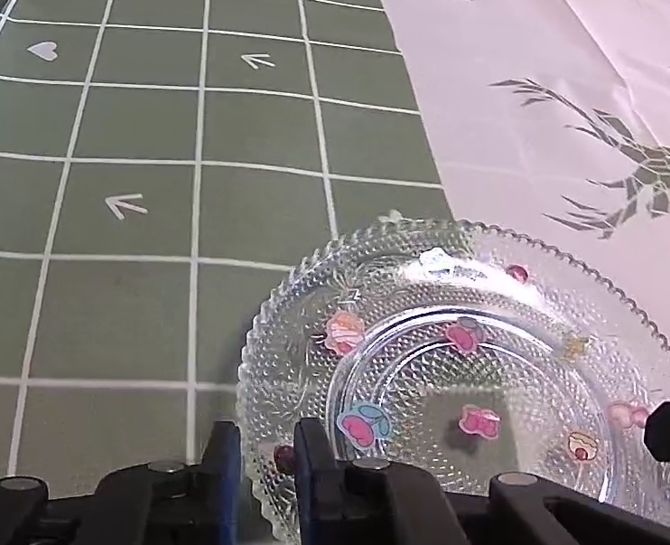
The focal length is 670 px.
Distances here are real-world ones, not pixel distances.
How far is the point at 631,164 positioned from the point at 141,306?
25.4 cm

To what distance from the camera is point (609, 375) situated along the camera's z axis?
0.217 m

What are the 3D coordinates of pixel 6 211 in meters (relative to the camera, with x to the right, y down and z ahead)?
(-0.115, -0.022, 0.217)

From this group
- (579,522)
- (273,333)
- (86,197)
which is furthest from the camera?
(86,197)

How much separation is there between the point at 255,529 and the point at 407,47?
26.1 centimetres

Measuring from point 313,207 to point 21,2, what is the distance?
0.199 metres

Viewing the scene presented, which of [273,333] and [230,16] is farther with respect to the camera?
[230,16]

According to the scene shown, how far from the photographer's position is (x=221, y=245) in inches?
9.02

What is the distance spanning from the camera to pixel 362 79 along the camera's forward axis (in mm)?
313

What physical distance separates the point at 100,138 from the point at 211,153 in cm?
4.5

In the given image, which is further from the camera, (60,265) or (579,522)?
(60,265)

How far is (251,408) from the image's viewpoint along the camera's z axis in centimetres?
18.4

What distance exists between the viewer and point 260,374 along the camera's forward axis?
0.624 feet

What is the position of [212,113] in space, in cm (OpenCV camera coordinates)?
(-5.1, -6.7, 27.3)

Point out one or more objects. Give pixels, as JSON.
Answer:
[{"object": "clear glass plate", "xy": [463, 369]}]

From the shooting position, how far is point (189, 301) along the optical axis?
212 mm

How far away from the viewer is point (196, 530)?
3.73 inches

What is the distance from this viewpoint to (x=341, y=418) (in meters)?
0.189
